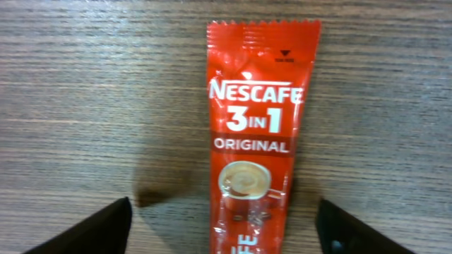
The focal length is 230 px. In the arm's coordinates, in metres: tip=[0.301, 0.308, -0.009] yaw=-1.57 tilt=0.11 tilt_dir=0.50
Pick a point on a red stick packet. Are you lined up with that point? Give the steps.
Red stick packet: at (261, 53)
Where the gripper would land: (223, 210)
Offset right in the image ≈ 0.012 m
Offset up in the image ≈ 0.062 m
Image right, in the arm's axes = (cos(yaw), sin(yaw)) = (cos(-1.57), sin(-1.57)) = (0.001, -1.000)
Image up, in the arm's axes = (-sin(yaw), cos(yaw)) = (1.000, 0.001)
Move = offset right × image right + offset up × image up = 0.012 × (0.001, -1.000) + 0.062 × (1.000, 0.001) = (0.062, -0.012) m
New position = tip + move = (0.301, 0.308) + (0.062, -0.012) = (0.363, 0.296) m
Length of the move = √(0.062² + (-0.012)²) = 0.063 m
Lined up (within 0.02 m)? 0.063 ≥ 0.02, so no
